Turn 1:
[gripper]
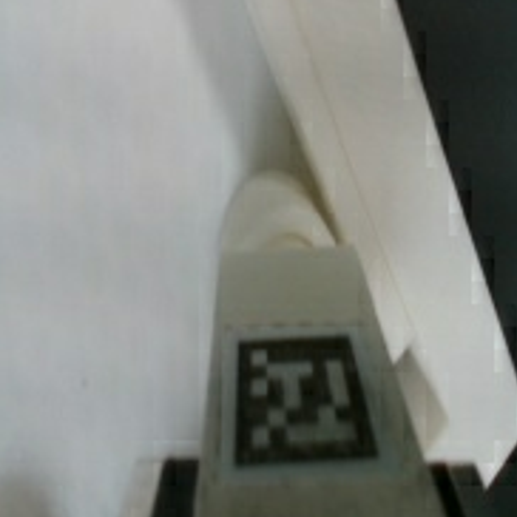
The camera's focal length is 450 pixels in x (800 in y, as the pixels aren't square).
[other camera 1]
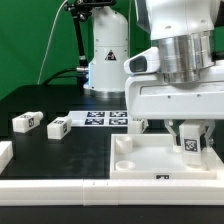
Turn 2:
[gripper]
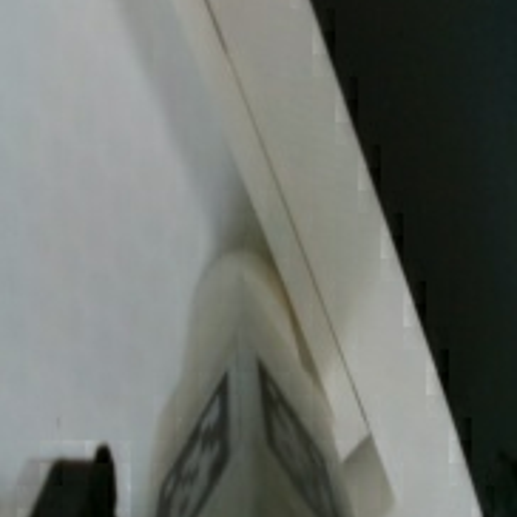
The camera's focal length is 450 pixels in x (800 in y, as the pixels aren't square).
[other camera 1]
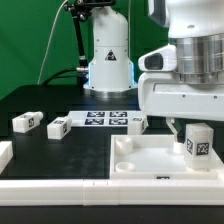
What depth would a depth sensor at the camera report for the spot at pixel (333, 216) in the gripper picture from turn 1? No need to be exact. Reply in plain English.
That's 0.11m.
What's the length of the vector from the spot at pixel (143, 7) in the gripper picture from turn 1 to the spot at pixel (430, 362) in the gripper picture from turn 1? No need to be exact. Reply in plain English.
Just about 0.09m.
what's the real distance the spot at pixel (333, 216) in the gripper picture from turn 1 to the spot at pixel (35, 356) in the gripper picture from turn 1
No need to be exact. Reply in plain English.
They're about 0.09m apart.
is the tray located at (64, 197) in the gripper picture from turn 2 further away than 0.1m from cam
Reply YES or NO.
YES
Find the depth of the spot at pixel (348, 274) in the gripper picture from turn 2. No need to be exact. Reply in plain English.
The depth is 0.12m.
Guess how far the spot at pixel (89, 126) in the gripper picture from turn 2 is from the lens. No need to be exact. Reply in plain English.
I'd estimate 0.13m.
